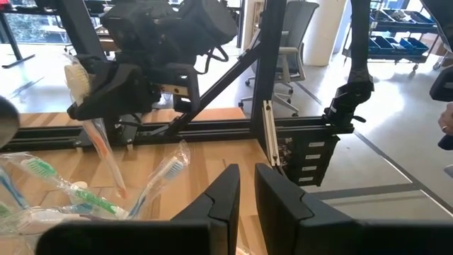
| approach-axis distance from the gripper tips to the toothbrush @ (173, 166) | 12.7 cm |
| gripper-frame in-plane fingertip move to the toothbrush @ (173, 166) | 7.0 cm left, 6.9 cm down |
